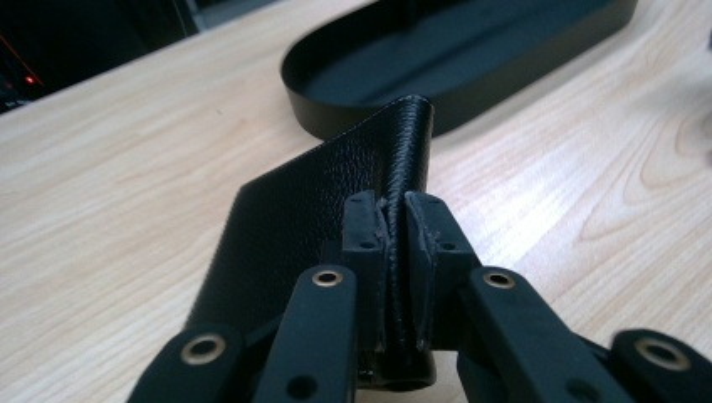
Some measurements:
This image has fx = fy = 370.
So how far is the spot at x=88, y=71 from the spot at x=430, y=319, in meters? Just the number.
1.869

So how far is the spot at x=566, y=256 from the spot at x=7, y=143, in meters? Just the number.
0.449

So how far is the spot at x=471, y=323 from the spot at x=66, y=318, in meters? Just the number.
0.201

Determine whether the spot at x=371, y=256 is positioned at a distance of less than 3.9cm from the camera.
No

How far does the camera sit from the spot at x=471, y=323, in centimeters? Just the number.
7.2

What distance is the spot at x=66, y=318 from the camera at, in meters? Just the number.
0.179

